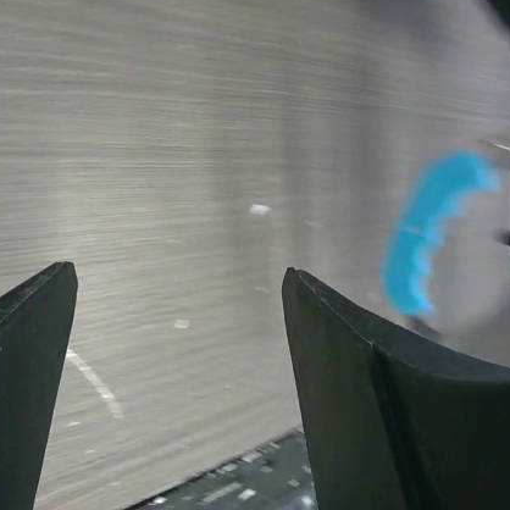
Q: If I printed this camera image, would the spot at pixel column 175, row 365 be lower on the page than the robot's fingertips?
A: Yes.
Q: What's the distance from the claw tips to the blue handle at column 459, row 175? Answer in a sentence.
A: The blue handle at column 459, row 175 sits 0.203 metres from the gripper's fingertips.
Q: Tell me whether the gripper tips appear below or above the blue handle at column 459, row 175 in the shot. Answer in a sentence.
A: The gripper tips appear below the blue handle at column 459, row 175 in the shot.
